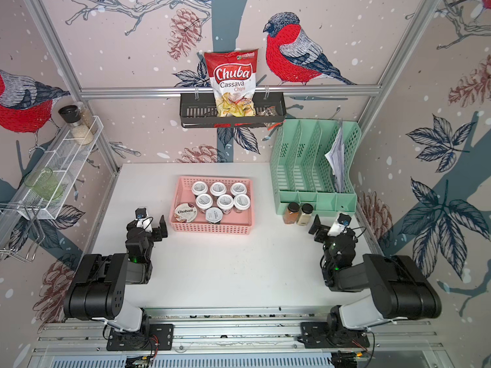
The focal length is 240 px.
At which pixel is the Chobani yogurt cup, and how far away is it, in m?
(185, 212), 0.994 m
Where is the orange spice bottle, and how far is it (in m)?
(288, 218), 0.977 m
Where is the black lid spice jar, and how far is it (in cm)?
(71, 114), 79.6 cm
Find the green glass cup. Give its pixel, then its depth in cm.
(43, 180), 70.3 cm
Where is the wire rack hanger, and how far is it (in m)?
(15, 230), 0.685 m
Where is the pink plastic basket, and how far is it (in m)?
(203, 204), 0.997 m
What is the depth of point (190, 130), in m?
1.131
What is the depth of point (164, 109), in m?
1.037
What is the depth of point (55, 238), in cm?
84.1
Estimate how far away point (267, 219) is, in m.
1.031
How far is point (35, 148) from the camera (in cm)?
76.2
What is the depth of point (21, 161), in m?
0.710
